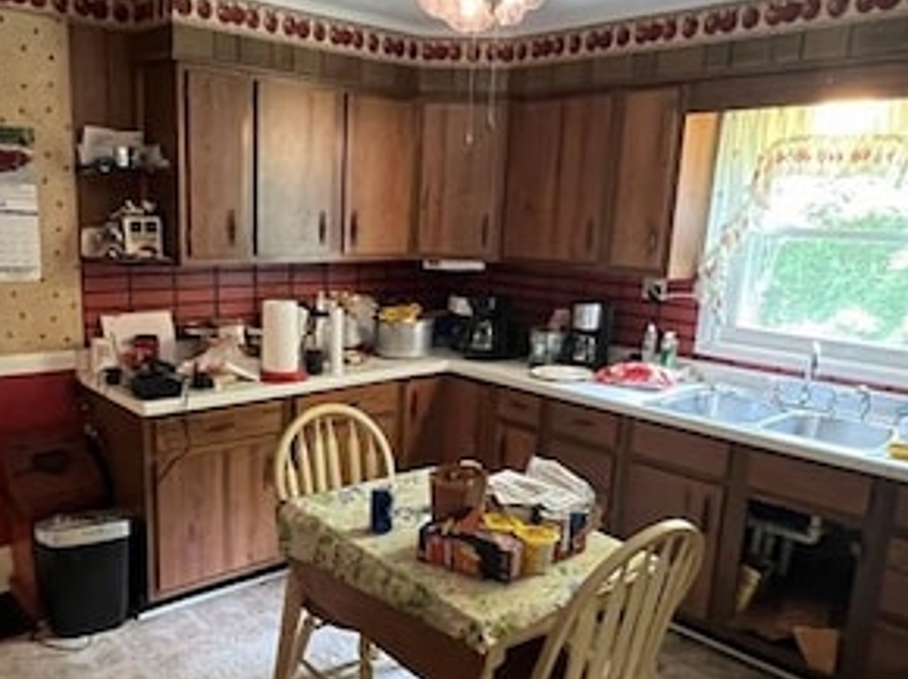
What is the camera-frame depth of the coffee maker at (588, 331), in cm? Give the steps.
Opposite edges: (597, 300), (591, 370)
Real size across the view: about 33.2 cm
Apparent size = sqrt((597 - 591)^2 + (370 - 300)^2) = 70 px
Focal length: about 790 px
Distance = focal length * real size / apparent size = 790 * 33.2 / 70 = 374.7 cm
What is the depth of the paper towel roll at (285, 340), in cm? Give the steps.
Opposite edges: (284, 298), (282, 382)
Real size across the view: about 34.8 cm
Apparent size = sqrt((284 - 282)^2 + (382 - 298)^2) = 84 px
Distance = focal length * real size / apparent size = 790 * 34.8 / 84 = 327.3 cm
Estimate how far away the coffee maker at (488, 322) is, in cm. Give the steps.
Opposite edges: (485, 294), (485, 359)
Real size across the view: about 33.3 cm
Apparent size = 359 - 294 = 65 px
Distance = focal length * real size / apparent size = 790 * 33.3 / 65 = 404.7 cm
